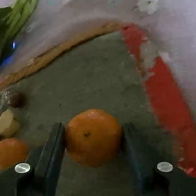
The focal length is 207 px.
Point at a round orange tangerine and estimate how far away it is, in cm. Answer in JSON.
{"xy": [94, 137], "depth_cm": 10.7}
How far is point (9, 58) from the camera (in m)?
0.31
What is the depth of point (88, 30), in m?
0.20
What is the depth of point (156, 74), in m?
0.14
